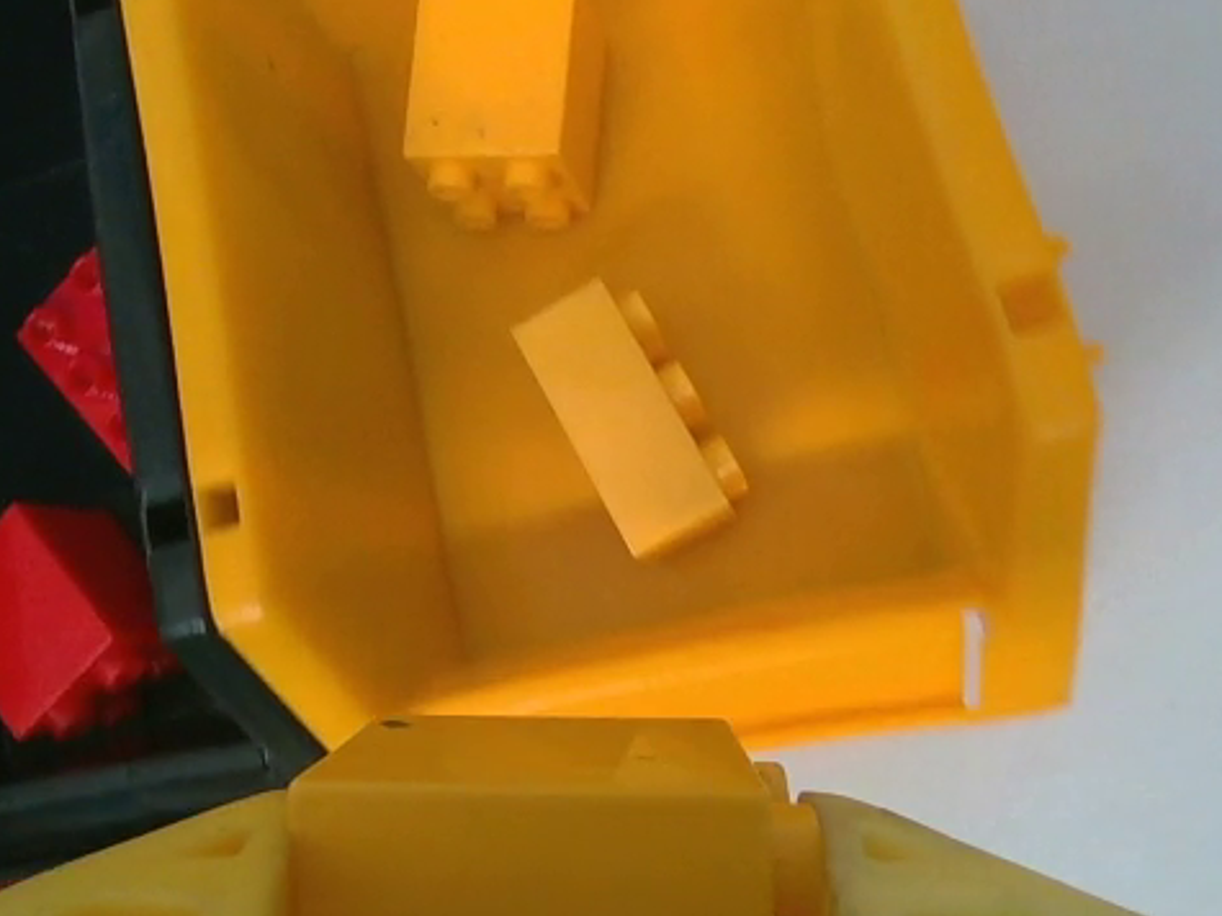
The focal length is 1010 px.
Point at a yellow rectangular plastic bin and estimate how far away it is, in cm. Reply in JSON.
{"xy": [814, 207], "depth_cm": 20.5}
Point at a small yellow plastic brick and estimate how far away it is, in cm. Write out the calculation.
Location: (665, 477)
Endpoints: (565, 299), (699, 534)
Apparent size = √((699 − 565)² + (534 − 299)²) = 271 px
Actual size ≈ 4.9 cm
Distance = focal length × actual size ÷ apparent size = 1010 × 4.9 ÷ 271 = 18.3 cm
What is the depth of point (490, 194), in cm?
20.8
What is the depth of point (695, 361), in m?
0.209
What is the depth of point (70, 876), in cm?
7.4
